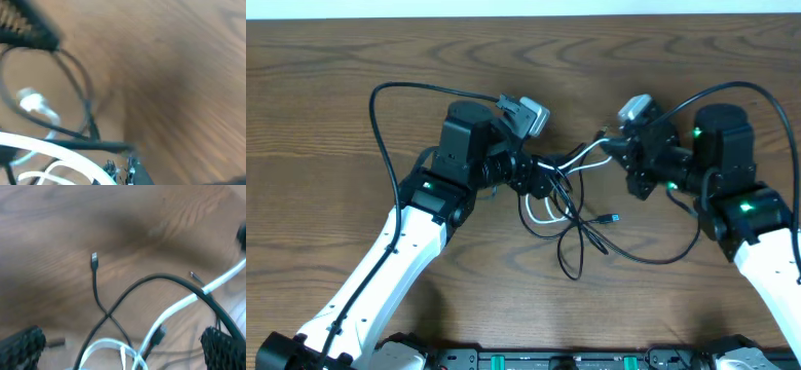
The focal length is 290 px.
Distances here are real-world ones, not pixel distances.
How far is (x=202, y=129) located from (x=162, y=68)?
0.345ft

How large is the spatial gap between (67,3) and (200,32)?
0.778ft

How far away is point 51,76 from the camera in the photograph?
16.80 inches

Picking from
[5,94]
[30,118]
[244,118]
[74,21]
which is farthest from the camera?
[74,21]

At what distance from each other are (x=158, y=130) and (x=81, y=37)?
20.1cm

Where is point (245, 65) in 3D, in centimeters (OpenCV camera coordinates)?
(16.8, -3.7, 40.6)

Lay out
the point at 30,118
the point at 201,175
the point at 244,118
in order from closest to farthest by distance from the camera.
the point at 201,175 → the point at 244,118 → the point at 30,118

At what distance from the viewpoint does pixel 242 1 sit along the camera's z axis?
474 mm

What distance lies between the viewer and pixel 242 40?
1.409ft

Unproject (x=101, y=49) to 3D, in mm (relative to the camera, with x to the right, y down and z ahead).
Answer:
(-33, -66, 446)

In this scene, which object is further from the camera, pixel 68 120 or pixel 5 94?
pixel 5 94

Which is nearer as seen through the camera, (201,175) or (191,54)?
(201,175)

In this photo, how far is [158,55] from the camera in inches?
16.89

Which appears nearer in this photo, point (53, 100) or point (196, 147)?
point (196, 147)

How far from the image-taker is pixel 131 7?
0.492 m

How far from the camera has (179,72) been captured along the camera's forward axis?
409 mm

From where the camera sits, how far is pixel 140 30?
1.510 ft

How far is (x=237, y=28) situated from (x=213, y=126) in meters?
0.173

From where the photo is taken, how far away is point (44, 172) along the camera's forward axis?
34.8 cm

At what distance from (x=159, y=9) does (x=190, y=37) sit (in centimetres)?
7.8

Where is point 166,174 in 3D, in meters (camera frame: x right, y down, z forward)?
(0.049, 0.093, 0.334)

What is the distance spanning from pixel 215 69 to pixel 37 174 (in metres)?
0.271

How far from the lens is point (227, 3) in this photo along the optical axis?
18.71 inches
